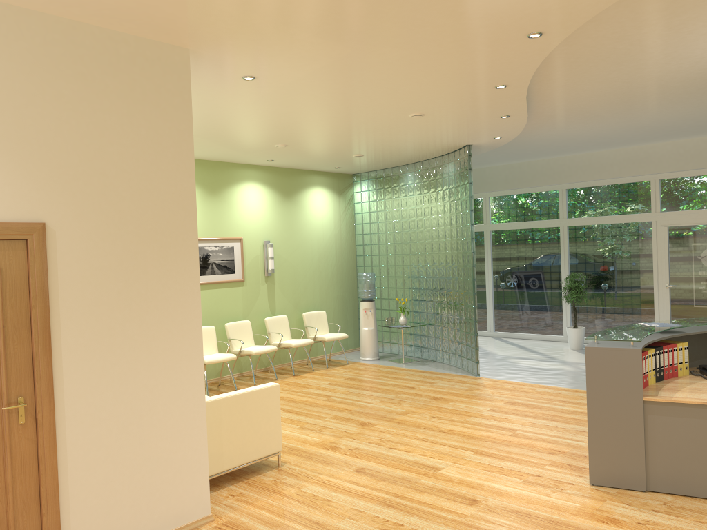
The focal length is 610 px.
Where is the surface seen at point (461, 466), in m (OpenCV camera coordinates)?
(0.93, 1.73, 5.25)

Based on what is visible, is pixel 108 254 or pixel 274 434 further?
pixel 274 434

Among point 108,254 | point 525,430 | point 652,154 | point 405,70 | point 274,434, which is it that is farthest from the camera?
point 652,154

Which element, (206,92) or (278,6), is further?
(206,92)

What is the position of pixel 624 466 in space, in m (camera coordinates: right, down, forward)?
(2.04, 1.52, 4.61)

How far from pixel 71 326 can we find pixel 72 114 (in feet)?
4.19

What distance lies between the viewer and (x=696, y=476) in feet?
14.5

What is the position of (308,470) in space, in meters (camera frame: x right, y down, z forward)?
(-0.39, 1.78, 5.30)

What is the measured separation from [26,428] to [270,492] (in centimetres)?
202

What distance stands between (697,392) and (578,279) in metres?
6.45

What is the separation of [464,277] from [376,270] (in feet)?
7.99

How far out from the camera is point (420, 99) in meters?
6.03

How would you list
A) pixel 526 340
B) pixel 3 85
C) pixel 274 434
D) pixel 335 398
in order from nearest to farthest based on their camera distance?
pixel 3 85
pixel 274 434
pixel 335 398
pixel 526 340

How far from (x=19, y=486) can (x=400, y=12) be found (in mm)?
3575

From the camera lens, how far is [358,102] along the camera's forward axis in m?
6.04

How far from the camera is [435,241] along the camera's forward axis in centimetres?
1002

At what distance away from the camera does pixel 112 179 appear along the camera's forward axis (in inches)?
152

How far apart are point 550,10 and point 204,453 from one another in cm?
377

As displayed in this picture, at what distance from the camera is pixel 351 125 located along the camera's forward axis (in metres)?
7.11

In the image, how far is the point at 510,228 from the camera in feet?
40.5

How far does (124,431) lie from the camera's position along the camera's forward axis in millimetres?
3907

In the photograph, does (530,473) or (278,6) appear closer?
(278,6)

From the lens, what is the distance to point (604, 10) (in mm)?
4301
